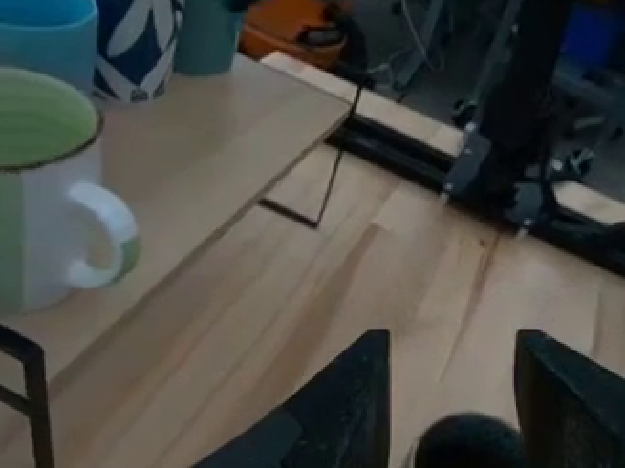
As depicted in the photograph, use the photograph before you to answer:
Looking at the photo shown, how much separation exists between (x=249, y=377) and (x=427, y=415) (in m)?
0.154

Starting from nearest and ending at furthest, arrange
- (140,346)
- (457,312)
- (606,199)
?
(140,346) → (457,312) → (606,199)

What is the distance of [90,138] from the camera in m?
0.300

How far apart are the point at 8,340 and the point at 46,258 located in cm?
4.1

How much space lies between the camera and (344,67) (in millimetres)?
2652

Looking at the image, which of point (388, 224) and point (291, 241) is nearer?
point (291, 241)

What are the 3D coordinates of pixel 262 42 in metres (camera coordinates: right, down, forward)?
(-0.192, -0.786, 2.639)

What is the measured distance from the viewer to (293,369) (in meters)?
0.533

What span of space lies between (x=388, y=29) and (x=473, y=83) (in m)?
0.571

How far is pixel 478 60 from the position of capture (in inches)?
134.67

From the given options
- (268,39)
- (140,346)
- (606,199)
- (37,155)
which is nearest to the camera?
(37,155)

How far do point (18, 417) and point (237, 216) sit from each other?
20.6cm

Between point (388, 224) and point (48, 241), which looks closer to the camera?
point (48, 241)

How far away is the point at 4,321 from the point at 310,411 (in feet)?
0.999

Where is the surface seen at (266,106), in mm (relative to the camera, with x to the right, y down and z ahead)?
(-38, -114, 568)

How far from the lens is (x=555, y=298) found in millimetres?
672

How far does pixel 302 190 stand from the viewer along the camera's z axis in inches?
28.81

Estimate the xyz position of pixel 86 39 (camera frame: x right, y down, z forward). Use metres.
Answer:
(-0.138, -0.121, 0.414)

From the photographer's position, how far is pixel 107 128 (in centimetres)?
48.7

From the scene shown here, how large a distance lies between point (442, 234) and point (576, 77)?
98.11 inches

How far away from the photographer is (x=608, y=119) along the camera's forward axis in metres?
2.729

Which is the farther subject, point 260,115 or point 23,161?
point 260,115

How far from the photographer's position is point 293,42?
262.2 cm
